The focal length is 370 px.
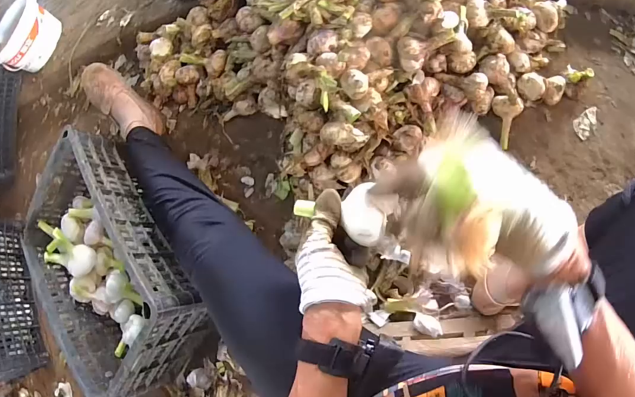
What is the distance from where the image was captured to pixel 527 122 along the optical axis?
2.004 feet

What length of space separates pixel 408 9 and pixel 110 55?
2.427ft

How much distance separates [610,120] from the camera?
57.3 centimetres

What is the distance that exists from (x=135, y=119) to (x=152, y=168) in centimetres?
13.8

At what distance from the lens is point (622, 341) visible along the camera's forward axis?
0.660 feet

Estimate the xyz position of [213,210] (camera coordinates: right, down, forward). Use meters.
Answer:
(-0.152, 0.013, 0.515)

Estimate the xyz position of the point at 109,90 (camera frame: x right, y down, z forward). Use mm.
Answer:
(-444, -230, 647)

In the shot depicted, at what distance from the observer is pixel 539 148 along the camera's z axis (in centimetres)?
59.8

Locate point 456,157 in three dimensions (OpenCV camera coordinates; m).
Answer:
(0.086, -0.027, 0.218)

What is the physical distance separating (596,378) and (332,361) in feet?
0.785

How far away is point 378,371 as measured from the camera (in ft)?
1.106

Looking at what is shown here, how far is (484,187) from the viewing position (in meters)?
0.191

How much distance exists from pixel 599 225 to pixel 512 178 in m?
0.250

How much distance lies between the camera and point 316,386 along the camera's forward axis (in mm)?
306

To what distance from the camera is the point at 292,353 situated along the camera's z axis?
0.343 m

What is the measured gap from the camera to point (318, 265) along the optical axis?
35.2 cm
